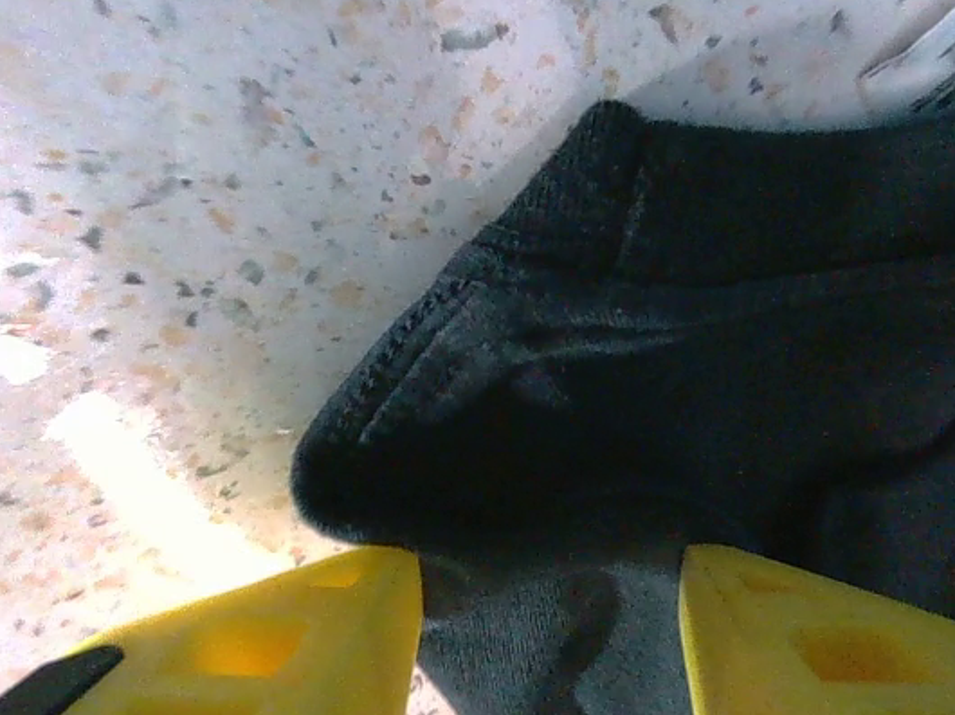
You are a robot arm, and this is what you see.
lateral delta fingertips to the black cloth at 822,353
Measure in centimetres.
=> Right 4.1 cm
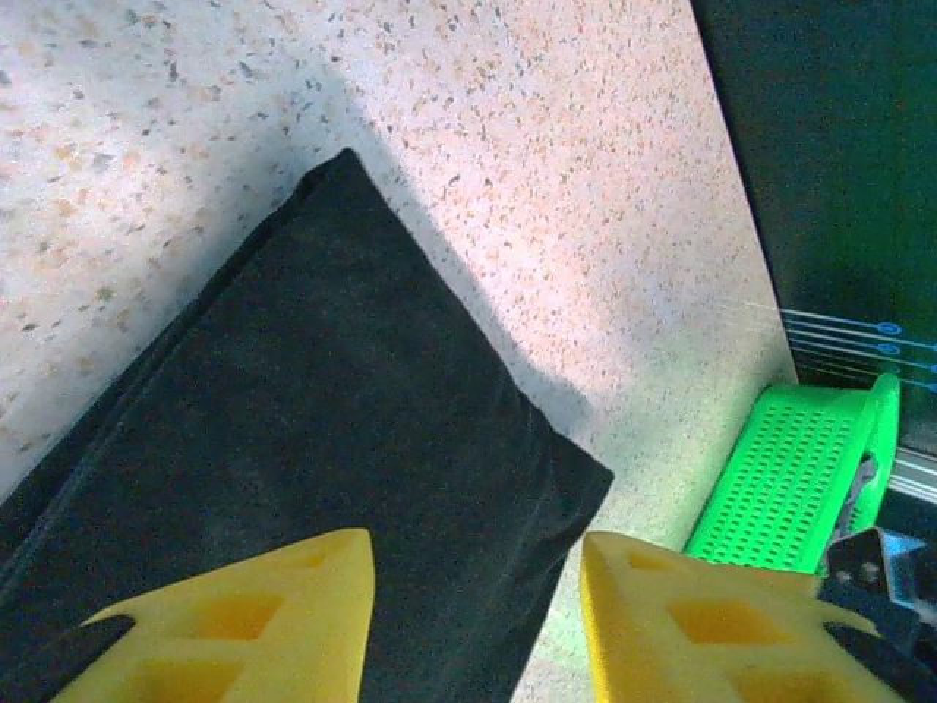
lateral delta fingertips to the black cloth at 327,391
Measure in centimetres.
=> Left 5.2 cm
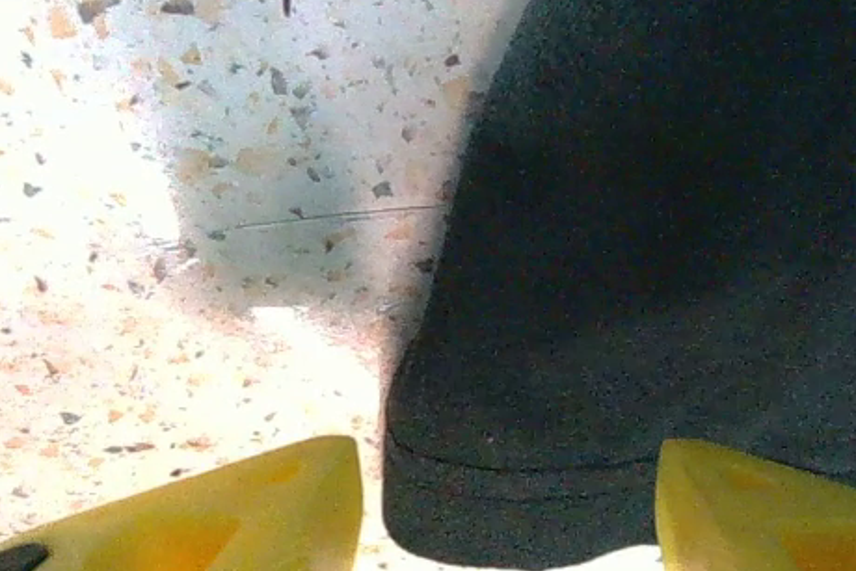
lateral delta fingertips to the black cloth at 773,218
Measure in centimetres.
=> Right 4.0 cm
